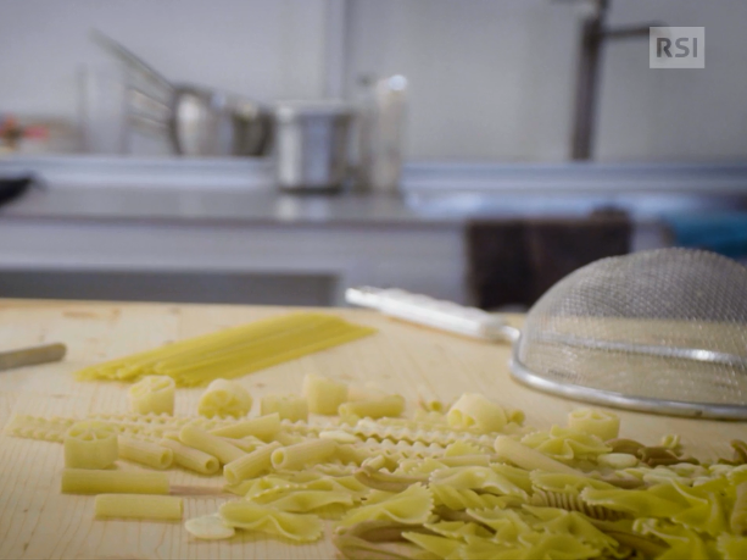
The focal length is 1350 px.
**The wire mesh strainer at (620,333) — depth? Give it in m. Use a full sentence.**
Measured from the camera, the wire mesh strainer at (620,333) is 0.796 meters away.

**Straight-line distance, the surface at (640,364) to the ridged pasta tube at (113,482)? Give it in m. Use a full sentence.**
The actual distance between the surface at (640,364) and the ridged pasta tube at (113,482) is close to 0.332 meters.

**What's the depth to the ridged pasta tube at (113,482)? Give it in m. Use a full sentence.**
The camera is separated from the ridged pasta tube at (113,482) by 0.603 meters.

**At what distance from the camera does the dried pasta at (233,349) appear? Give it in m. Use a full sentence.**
The dried pasta at (233,349) is at a depth of 0.831 meters.

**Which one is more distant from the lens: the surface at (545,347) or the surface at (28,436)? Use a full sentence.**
Between the surface at (545,347) and the surface at (28,436), the greater distance from the camera belongs to the surface at (545,347).

